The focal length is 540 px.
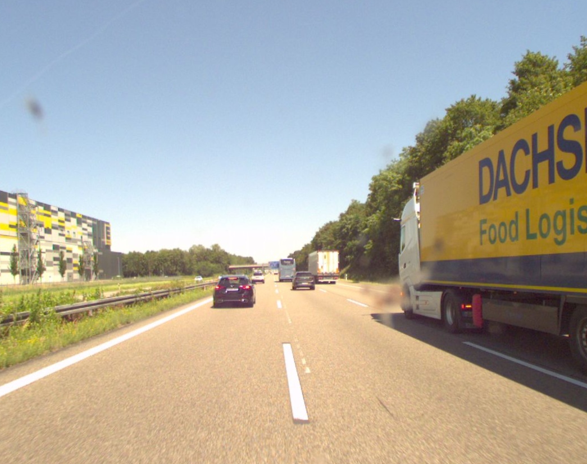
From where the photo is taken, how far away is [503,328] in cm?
1041

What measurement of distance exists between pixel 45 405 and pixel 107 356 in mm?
3712

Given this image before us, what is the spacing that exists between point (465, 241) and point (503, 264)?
1.89 metres

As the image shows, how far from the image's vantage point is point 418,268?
15.9 meters

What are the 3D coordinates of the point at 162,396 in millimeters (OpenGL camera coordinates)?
(-1665, -2025, -6548)

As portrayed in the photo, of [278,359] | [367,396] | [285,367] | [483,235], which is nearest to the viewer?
[367,396]

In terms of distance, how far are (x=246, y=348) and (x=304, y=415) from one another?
509 centimetres

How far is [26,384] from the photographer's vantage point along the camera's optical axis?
723cm

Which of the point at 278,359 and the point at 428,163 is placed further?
the point at 428,163

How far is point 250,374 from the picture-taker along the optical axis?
794 centimetres

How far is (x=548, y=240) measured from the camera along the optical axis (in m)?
8.68

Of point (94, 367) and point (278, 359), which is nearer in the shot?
point (94, 367)

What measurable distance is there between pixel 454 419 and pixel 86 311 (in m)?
15.2

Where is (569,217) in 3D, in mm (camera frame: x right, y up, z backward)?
(3880, 166, -8120)

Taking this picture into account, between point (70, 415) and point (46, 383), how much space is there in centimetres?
201

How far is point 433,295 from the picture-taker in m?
14.5

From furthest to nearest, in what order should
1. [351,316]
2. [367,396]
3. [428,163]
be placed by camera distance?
[428,163] → [351,316] → [367,396]

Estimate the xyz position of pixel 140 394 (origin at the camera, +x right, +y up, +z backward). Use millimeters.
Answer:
(-2006, -2069, -6763)

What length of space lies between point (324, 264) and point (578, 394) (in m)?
57.0

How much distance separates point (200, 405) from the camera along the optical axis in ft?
20.0

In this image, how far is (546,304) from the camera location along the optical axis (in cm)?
1022

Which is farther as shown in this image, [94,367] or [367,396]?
[94,367]

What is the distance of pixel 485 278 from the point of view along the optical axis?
11074 millimetres
